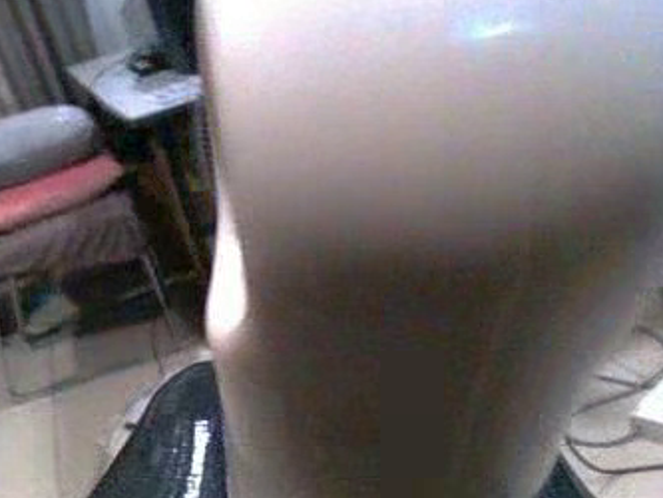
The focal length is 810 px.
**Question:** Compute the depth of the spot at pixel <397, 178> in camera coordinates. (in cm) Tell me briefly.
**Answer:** Roughly 4.9 centimetres from the viewpoint.

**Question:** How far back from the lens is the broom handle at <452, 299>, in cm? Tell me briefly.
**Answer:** I'd estimate 5.1 centimetres.

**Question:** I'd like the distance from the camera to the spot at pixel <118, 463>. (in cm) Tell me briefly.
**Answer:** Depth: 6.7 centimetres.

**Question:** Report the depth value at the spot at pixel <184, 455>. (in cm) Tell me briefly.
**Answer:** 6.2 centimetres.

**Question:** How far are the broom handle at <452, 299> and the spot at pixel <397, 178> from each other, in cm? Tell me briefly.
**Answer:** They're about 0.9 centimetres apart.

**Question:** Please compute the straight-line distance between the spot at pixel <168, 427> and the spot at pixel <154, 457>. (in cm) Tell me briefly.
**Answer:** Approximately 0.3 centimetres.

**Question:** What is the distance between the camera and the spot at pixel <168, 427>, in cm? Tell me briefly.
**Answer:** Maybe 6.6 centimetres.

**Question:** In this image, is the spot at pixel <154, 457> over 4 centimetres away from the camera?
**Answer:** Yes.

